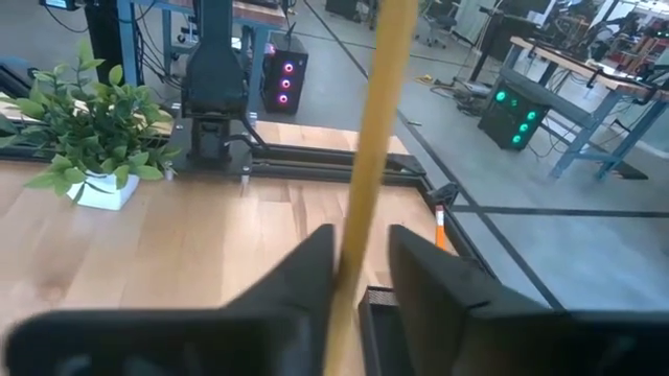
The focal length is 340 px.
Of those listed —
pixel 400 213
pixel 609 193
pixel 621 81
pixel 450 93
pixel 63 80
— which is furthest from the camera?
pixel 450 93

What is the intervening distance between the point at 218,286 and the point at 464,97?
4.204m

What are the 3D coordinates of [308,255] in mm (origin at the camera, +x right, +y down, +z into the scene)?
(-6, 16, 79)

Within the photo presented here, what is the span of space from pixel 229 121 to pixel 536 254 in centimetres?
217.6

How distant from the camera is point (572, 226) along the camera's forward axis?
245.9 centimetres

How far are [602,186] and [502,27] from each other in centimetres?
198.2

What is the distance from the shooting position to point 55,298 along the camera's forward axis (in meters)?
0.321

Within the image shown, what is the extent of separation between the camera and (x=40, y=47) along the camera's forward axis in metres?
2.404

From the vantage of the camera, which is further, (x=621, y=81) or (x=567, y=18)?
(x=567, y=18)

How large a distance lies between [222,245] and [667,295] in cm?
276.5

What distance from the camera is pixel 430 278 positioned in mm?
71

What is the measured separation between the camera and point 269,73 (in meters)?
2.647

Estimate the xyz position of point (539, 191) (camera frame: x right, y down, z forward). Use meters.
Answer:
(1.715, 0.036, 2.788)

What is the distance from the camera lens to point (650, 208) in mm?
2951

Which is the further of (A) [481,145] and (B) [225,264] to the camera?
(A) [481,145]

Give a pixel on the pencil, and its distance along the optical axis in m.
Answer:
(371, 124), 0.074 m

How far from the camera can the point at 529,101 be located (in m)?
3.047

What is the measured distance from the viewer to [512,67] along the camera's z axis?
3.507m
